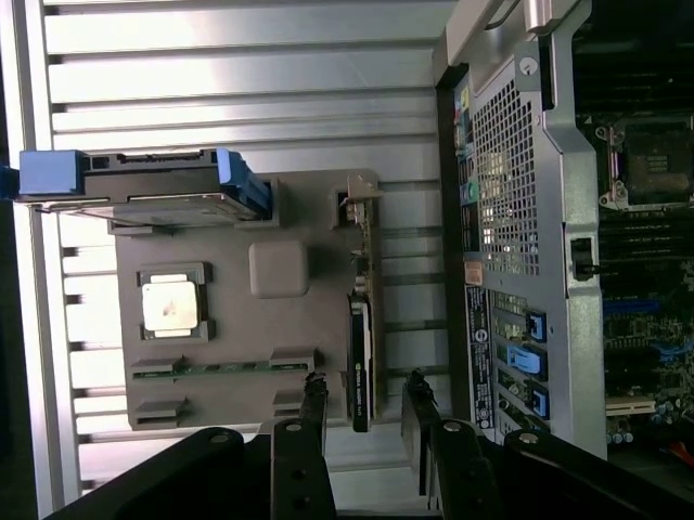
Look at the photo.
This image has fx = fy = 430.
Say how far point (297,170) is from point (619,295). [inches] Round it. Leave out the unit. 11
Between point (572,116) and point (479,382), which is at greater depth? point (479,382)
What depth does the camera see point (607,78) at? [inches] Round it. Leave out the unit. 13
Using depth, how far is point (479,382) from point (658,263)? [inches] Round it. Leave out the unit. 7
